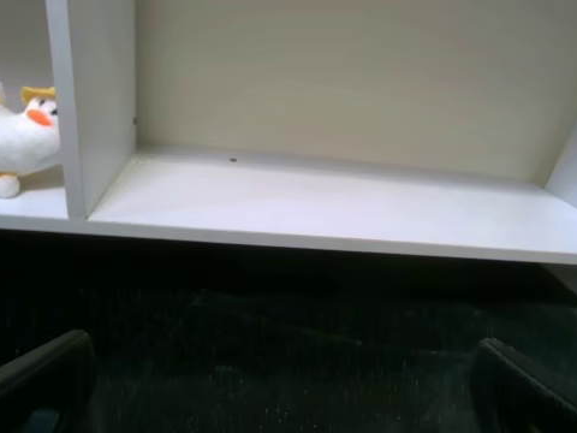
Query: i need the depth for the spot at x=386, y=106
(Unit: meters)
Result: 0.479
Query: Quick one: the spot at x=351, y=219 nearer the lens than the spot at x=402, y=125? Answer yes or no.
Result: yes
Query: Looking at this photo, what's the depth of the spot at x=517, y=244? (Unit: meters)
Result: 0.354
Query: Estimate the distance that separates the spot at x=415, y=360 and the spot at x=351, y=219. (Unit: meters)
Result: 0.133
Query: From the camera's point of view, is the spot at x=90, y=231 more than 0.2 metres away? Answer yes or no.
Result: yes
